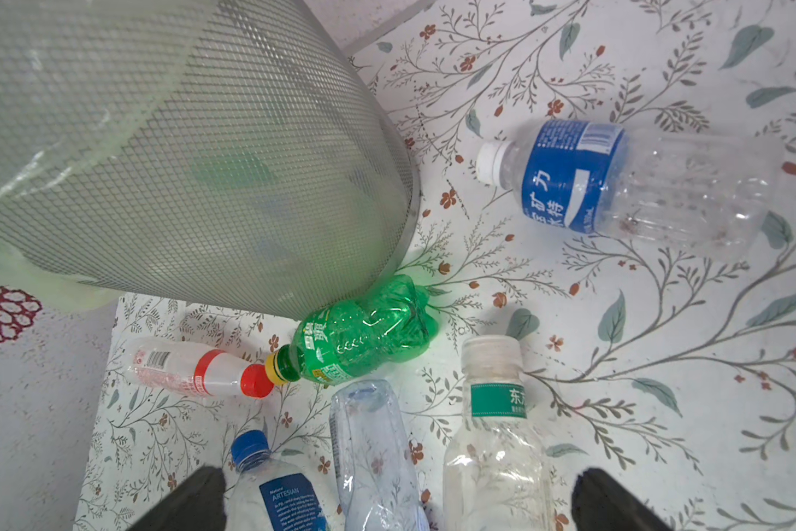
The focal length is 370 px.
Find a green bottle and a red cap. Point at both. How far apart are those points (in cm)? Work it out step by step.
Green bottle: pixel (375, 328), depth ≈ 27.5 cm
Red cap: pixel (258, 386), depth ≈ 37.2 cm
Gap across the image ≈ 14.1 cm
Depth gap = 37.2 - 27.5 = 9.7 cm
Straight-line distance = √(gap across the image² + depth gap²) = √(14.1² + 9.7²) = 17.1 cm
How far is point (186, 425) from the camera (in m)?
0.452
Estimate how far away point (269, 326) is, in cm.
41.9
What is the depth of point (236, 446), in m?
0.331
